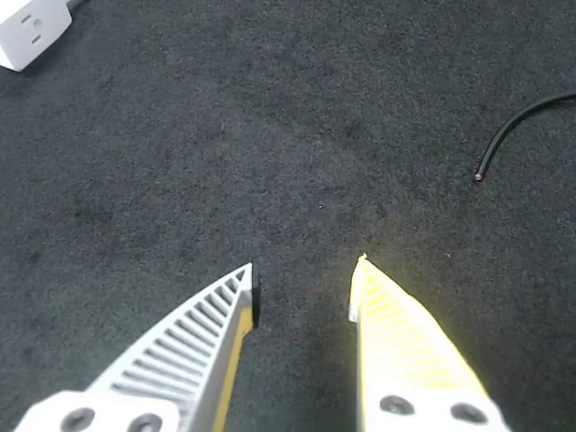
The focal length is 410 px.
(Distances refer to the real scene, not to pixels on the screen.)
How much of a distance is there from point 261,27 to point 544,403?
0.732 ft

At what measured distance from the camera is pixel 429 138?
7.95 inches

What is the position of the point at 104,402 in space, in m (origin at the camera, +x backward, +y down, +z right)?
(-0.075, 0.035, -0.032)

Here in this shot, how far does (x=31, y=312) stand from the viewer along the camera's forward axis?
163 millimetres

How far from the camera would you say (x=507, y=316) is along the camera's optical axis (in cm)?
16.5

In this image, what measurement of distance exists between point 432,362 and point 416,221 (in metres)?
0.101

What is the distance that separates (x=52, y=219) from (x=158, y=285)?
0.058m

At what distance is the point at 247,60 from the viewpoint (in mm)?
223

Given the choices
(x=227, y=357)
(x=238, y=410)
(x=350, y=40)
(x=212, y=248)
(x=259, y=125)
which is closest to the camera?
(x=227, y=357)

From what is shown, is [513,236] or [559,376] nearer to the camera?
[559,376]

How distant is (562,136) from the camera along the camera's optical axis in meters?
0.203

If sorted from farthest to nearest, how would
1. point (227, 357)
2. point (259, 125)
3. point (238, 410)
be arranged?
1. point (259, 125)
2. point (238, 410)
3. point (227, 357)

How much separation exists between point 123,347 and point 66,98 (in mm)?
131

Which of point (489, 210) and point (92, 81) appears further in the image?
point (92, 81)

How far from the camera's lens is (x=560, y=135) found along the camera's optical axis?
0.203 metres

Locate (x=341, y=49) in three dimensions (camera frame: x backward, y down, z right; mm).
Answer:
(-227, -89, 35)

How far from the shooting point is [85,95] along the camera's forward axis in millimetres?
211

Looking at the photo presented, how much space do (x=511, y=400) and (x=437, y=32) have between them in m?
0.190

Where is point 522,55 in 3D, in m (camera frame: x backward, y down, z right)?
(-0.226, -0.086, 0.135)

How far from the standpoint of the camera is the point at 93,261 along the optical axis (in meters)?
0.172

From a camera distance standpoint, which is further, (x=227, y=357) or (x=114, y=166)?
(x=114, y=166)

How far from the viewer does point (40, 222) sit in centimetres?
18.0

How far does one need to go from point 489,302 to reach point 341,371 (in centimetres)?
6.7
